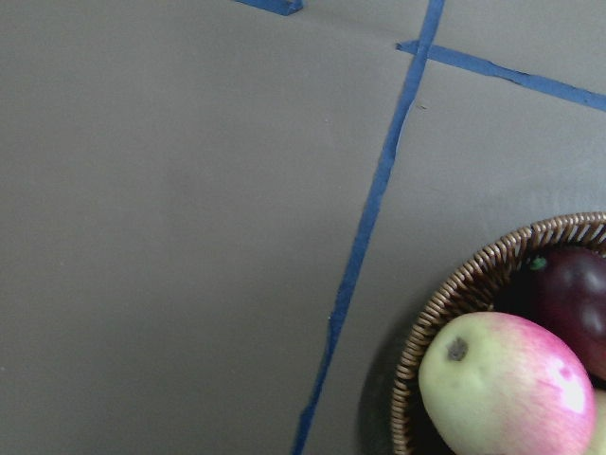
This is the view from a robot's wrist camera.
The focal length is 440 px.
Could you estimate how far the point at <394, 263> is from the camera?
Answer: Close to 29.3 cm.
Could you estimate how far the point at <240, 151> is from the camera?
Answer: Close to 29.4 cm.
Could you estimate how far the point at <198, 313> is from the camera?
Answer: Close to 29.5 cm.
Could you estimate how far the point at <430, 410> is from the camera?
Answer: Close to 23.1 cm.
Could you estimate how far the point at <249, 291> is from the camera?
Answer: Close to 29.4 cm.
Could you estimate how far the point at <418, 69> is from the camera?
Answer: Close to 29.3 cm.
